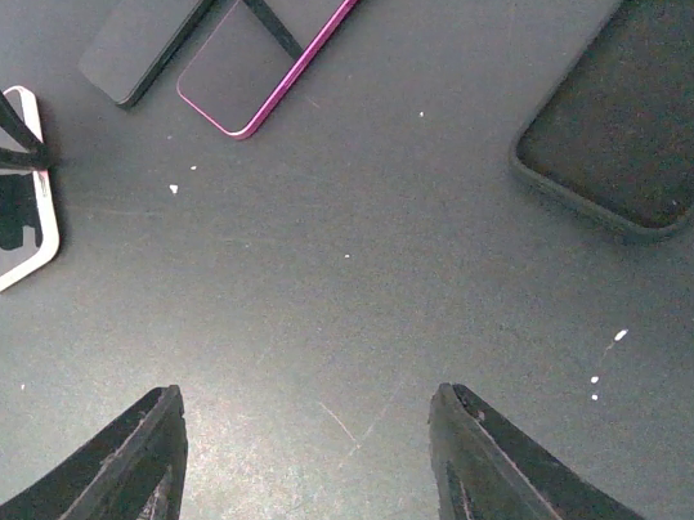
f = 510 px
Looking at the gripper, is the black phone case at (635, 232) off to its left or its right? Right.
how far ahead along the gripper direction is the black phone case at (635, 232) About 11.9 cm.
